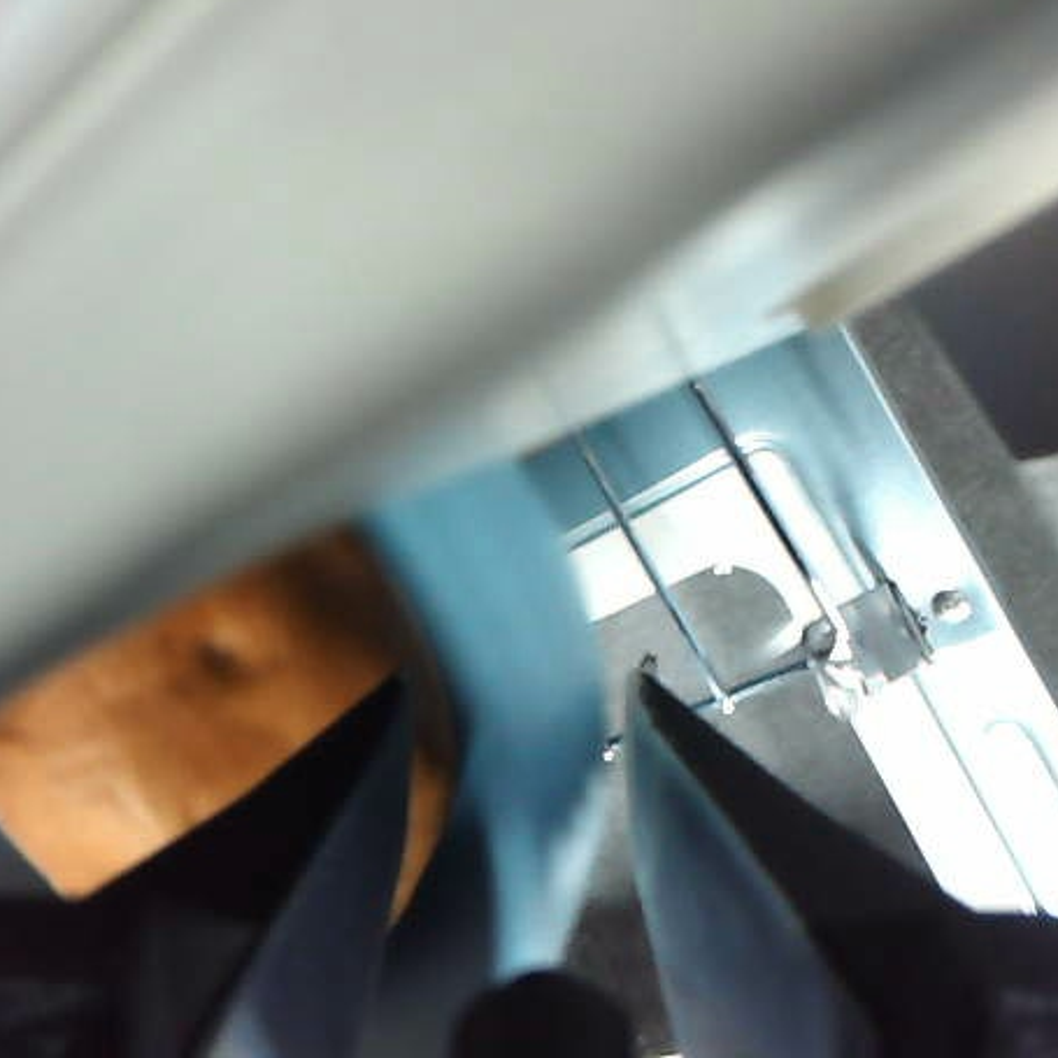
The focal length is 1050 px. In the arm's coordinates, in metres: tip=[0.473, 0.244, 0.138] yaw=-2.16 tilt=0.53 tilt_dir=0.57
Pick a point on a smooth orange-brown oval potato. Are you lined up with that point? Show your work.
Smooth orange-brown oval potato: at (126, 745)
Going straight down, the gripper lands at: (529, 698)
Gap right in the image: about -0.035 m
Gap up in the image: about -0.002 m
Image right, in the arm's axes = (cos(yaw), sin(yaw)) = (cos(-2.16), sin(-2.16)) = (-0.556, -0.831)
Image up, in the arm's axes = (-sin(yaw), cos(yaw)) = (0.831, -0.556)
Move = gap right * image right + gap up * image up = -0.035 * (-0.556, -0.831) + (-0.002) * (0.831, -0.556) = (0.018, 0.030) m
New position = tip + move = (0.473, 0.244) + (0.018, 0.030) = (0.491, 0.274) m
Length of the move = sqrt(0.018^2 + 0.030^2) = 0.035 m
Lined up (within 0.02 m)? 0.035 >= 0.02, so no
